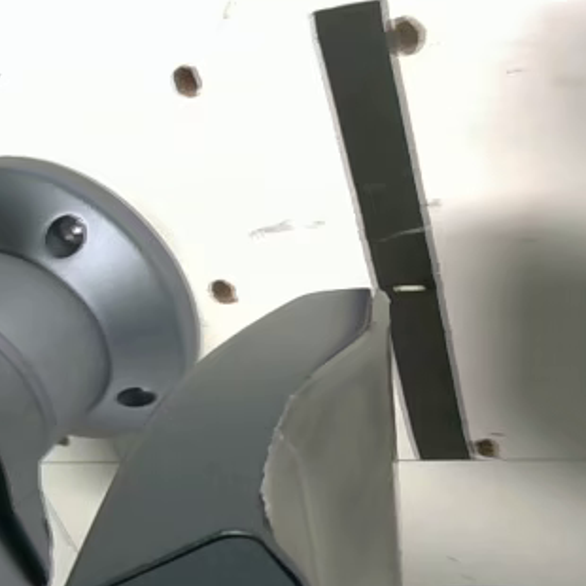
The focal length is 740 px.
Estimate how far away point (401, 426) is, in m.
0.260
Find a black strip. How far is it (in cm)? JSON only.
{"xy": [367, 91], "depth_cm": 19.8}
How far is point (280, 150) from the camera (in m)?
0.212
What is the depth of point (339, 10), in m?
0.188
